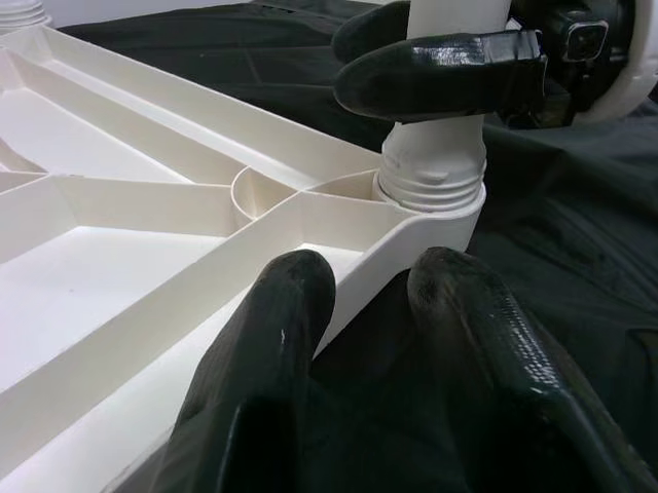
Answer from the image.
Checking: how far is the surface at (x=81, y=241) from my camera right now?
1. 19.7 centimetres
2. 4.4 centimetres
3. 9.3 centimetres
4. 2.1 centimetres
1.
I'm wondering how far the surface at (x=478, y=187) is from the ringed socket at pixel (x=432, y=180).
2.8 centimetres
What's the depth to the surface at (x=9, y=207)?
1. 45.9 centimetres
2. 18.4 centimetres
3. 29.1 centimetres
2.
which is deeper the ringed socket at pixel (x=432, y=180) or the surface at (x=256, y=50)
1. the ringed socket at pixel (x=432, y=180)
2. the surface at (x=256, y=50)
2.
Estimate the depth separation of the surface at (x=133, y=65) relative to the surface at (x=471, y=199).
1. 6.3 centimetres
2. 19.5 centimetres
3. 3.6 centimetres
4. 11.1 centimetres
4.
